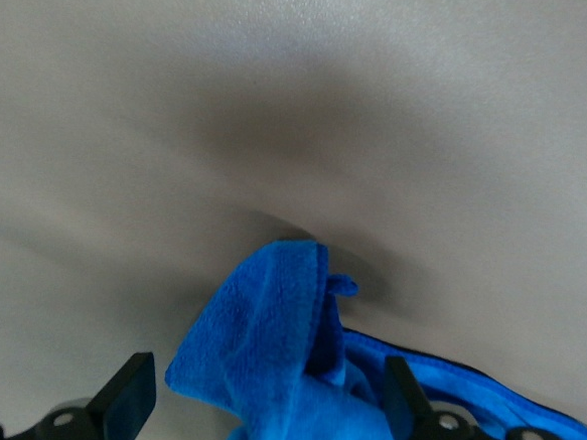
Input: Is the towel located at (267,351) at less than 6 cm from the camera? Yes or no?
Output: No.
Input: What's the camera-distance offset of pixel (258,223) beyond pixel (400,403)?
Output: Around 6.3 cm, I think.
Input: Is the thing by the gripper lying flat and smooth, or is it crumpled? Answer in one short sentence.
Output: It is bunched up and crumpled, not lying flat.
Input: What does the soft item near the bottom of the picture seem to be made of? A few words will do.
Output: Fuzzy, terry-like fabric
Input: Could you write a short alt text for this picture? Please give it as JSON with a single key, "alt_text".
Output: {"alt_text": "A bunched blue cloth with a dark edge between black gripper fingers, against a plain pale surface."}
